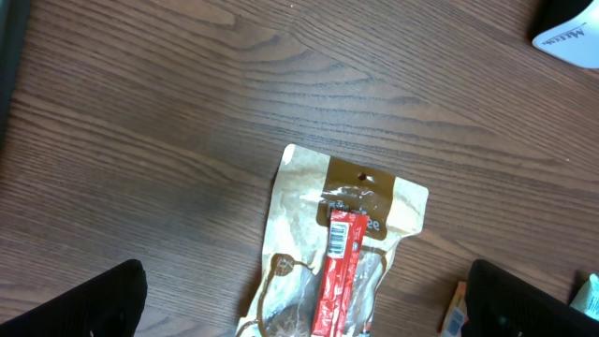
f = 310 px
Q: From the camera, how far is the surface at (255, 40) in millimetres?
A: About 261 mm from the camera.
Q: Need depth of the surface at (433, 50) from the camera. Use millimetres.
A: Around 288 mm.
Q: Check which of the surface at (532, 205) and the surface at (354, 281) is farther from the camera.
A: The surface at (532, 205) is further.
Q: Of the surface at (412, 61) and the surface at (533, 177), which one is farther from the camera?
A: the surface at (533, 177)
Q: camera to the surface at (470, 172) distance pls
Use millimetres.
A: Roughly 317 mm from the viewpoint.
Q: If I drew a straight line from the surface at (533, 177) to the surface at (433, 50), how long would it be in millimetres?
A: 183 mm
